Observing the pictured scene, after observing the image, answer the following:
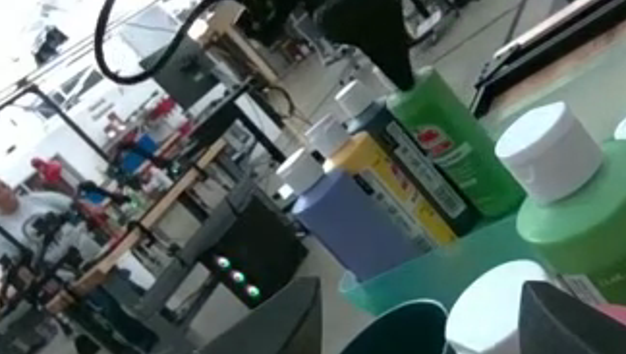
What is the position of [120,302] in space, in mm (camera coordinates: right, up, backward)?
(-888, -589, -2994)

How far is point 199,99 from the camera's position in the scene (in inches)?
141.11

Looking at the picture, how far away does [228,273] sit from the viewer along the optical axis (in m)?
3.331

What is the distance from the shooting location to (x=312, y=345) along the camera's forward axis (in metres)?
0.083

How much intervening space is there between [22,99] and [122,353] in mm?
1686

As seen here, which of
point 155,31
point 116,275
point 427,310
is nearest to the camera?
point 427,310

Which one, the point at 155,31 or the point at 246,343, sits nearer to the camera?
the point at 246,343

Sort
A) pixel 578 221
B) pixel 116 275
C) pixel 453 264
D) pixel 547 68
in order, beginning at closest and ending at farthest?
pixel 578 221, pixel 453 264, pixel 547 68, pixel 116 275

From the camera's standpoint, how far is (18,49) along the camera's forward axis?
425.7 centimetres

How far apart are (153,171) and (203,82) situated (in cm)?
59.2

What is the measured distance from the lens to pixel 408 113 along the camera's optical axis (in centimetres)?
50.1

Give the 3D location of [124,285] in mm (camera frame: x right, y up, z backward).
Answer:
(-881, -514, -3037)

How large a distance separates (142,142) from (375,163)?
10.879ft

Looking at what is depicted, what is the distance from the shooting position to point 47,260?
3.052 meters

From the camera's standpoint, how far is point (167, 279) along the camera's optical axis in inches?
119.35

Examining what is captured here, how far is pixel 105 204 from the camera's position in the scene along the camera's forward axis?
10.768ft

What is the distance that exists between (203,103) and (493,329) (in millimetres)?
3636

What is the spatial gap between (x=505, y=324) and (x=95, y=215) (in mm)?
3230

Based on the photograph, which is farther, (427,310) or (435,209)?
(435,209)

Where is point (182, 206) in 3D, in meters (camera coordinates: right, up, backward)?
(-0.687, -0.158, -3.439)

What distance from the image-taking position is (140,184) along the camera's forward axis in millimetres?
3326

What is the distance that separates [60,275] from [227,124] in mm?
1134
